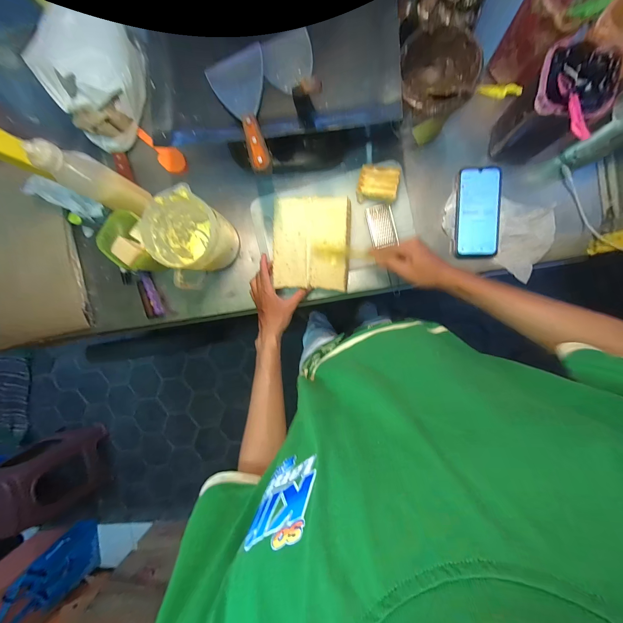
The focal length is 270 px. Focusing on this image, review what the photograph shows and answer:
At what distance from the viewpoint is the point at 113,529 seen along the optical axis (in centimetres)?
148.2

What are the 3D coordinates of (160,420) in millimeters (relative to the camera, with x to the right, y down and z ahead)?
(-842, 605, 1487)

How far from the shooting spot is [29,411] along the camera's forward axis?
157.9 centimetres

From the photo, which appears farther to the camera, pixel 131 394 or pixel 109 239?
pixel 131 394

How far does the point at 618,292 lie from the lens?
49.5cm

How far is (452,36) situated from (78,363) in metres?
1.98

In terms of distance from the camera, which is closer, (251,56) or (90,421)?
(251,56)

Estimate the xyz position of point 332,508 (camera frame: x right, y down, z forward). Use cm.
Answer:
(1.5, 13.6, 18.5)

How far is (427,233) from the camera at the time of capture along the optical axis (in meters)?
0.55

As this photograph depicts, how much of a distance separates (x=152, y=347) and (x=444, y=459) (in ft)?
5.40

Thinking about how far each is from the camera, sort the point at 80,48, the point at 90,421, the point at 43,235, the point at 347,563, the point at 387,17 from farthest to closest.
the point at 90,421 > the point at 43,235 > the point at 80,48 > the point at 387,17 > the point at 347,563

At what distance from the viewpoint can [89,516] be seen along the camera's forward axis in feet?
4.79

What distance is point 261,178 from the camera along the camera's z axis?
56.7 centimetres

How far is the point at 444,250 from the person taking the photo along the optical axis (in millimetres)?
544

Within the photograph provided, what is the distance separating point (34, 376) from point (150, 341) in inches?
29.29

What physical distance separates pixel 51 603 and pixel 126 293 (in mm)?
1726

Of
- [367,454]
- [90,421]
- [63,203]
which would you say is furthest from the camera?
[90,421]

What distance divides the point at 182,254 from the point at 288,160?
0.29 meters

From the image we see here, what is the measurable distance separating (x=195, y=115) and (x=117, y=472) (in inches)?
73.73

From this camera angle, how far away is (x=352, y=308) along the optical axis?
4.167 feet

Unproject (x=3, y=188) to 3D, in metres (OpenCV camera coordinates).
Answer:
(-0.717, -0.286, 0.623)

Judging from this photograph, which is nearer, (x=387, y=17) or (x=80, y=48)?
(x=387, y=17)

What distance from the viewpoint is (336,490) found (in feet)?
0.64
